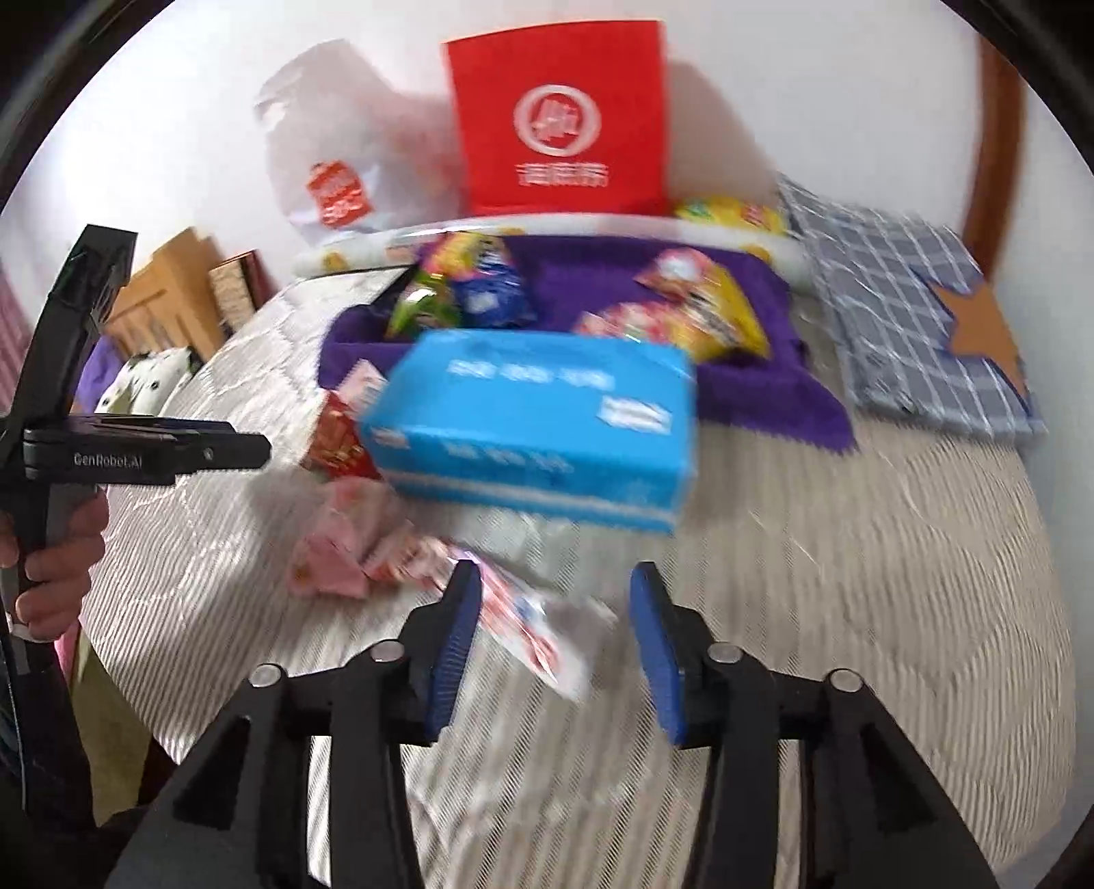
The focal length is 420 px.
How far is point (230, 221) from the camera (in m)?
0.581
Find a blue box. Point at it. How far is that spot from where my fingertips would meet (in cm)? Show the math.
Where the fingertips would meet: at (558, 580), depth ≈ 12.9 cm
Blue box: at (556, 424), depth ≈ 17.5 cm
Forward = object depth - fingertip depth = 17.5 - 12.9 = 4.6 cm
Right of the fingertips ≈ -0.1 cm
Down from the fingertips ≈ -5.3 cm
Straight-line distance = √(forward² + right² + down²) = √(4.6² + (-0.1)² + (-5.3)²) = 7.0 cm
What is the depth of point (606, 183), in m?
0.371
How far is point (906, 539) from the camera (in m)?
0.181
